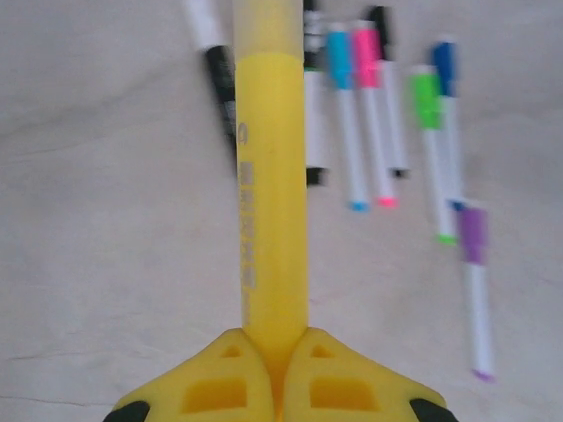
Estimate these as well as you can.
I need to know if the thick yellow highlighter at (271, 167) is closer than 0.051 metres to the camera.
Nope
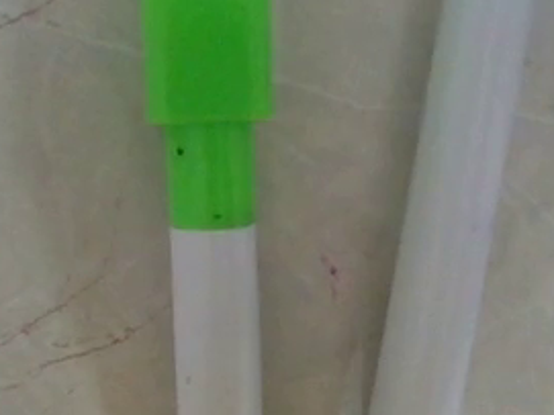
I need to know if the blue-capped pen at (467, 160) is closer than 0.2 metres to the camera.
Yep
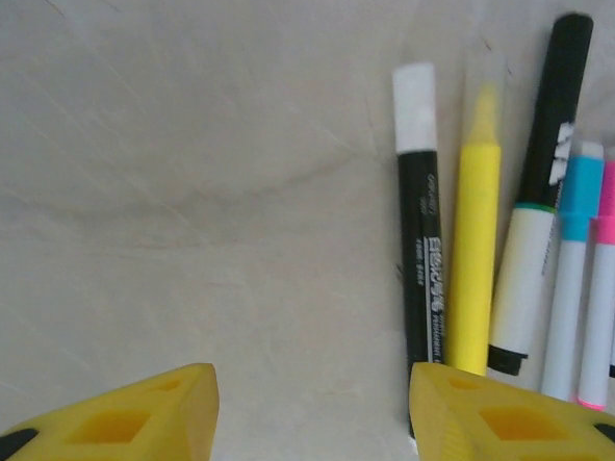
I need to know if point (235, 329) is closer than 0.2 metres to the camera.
Yep
